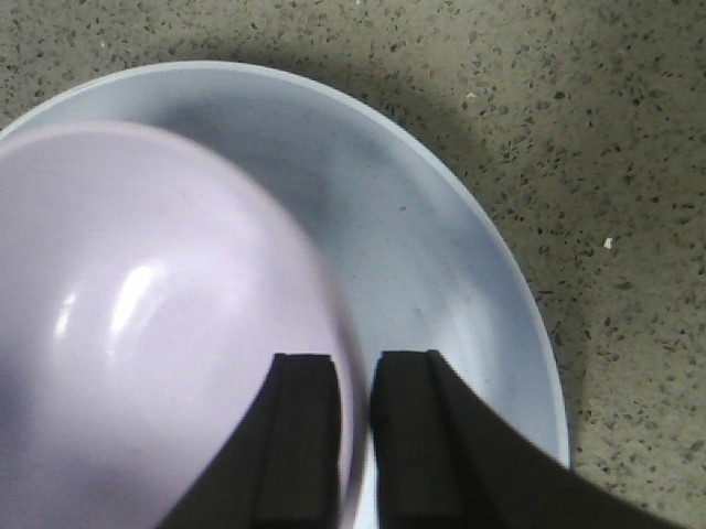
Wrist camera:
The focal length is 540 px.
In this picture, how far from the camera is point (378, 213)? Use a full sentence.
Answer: From where the picture was taken, point (378, 213) is about 16.5 centimeters away.
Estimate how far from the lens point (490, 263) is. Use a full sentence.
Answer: Judging by eye, point (490, 263) is 15.2 centimeters from the camera.
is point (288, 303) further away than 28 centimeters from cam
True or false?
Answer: False.
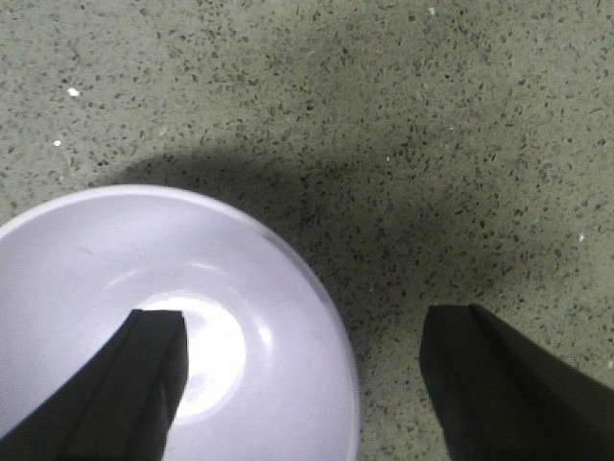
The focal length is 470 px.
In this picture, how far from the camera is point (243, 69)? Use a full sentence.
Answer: From where the picture was taken, point (243, 69) is about 19.6 centimeters away.
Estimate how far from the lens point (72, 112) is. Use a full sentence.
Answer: Judging by eye, point (72, 112) is 19.5 centimeters from the camera.
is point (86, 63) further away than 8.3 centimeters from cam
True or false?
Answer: True.
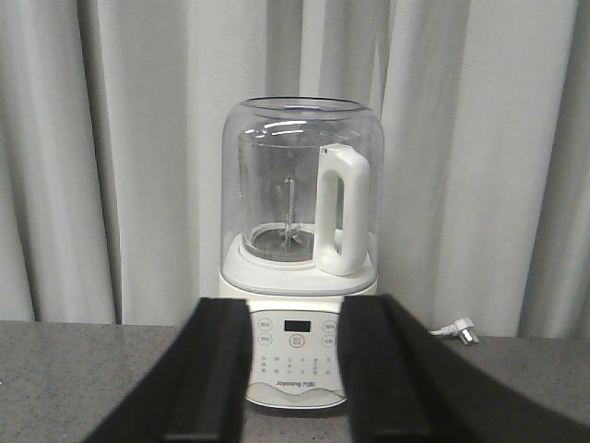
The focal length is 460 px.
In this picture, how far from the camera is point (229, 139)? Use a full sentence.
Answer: From where the picture was taken, point (229, 139) is about 54.5 centimeters away.
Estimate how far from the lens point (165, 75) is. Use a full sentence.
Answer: Judging by eye, point (165, 75) is 63.3 centimeters from the camera.
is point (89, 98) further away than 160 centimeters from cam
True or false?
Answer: False.
